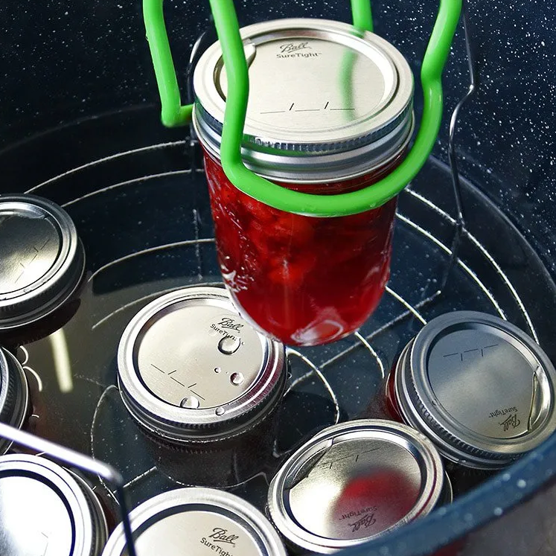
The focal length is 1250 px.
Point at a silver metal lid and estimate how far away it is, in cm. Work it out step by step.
Location: (312, 100)
Edge pixels: (195, 94), (411, 104)
Size in the image = sqrt((411 - 195)**2 + (104 - 94)**2) = 216 px
Real size ~ 7.2 cm
Depth = focal length * real size / size in the image = 1250 * 7.2 / 216 = 41.7 cm
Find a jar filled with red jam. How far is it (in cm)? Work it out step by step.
Location: (307, 151)
Edge pixels: (300, 343), (312, 19)
Size in the image = sqrt((312 - 300)**2 + (343 - 19)**2) = 324 px
Real size ~ 11.1 cm
Depth = focal length * real size / size in the image = 1250 * 11.1 / 324 = 42.8 cm
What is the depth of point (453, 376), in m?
0.489
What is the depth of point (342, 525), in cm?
45.3
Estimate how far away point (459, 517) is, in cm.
31.7
